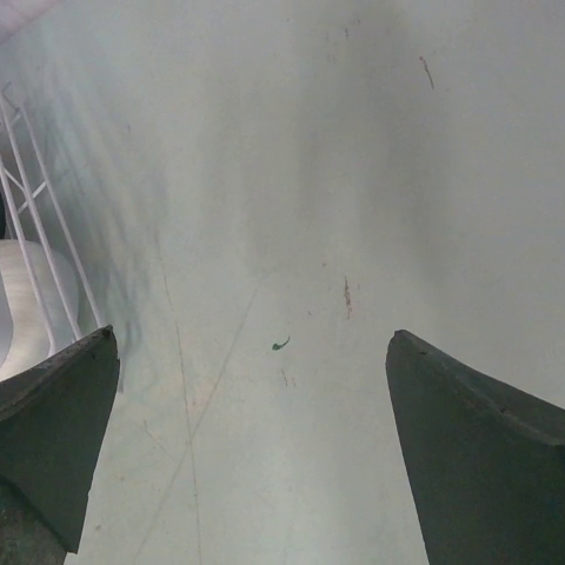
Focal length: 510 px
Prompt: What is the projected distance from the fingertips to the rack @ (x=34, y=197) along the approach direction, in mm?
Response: 267mm.

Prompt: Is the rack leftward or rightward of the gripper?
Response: Left.

